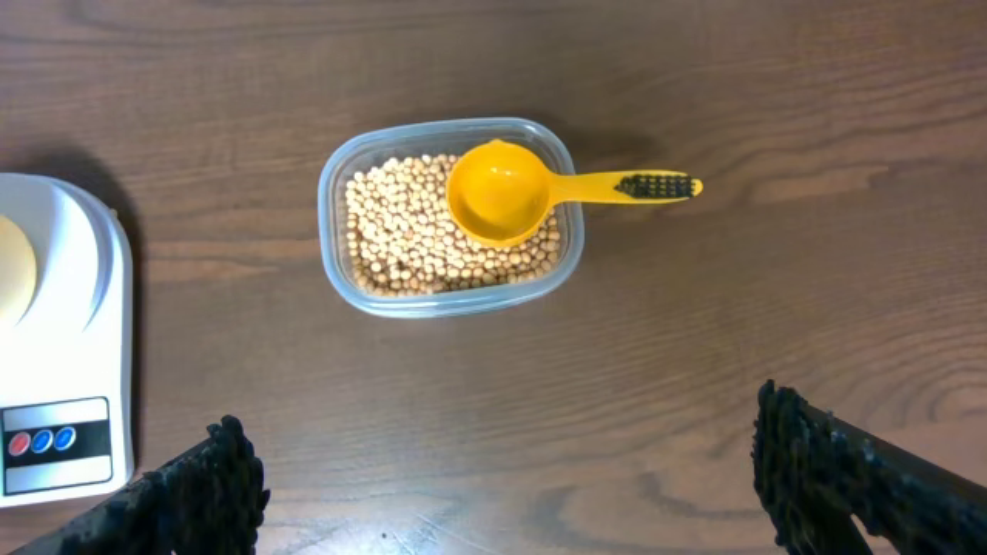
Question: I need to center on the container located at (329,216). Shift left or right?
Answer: Confirmed: left.

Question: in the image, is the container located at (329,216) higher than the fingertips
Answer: Yes.

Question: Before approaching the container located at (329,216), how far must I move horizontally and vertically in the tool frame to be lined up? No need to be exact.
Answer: The gripper should go 4 in to the left and 1 in down.

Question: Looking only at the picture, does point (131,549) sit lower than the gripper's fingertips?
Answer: Yes.

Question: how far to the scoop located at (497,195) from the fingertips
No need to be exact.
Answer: The scoop located at (497,195) is 10 in away.

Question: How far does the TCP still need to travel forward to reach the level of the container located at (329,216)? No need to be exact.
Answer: Roughly 9 in ahead of the tips.

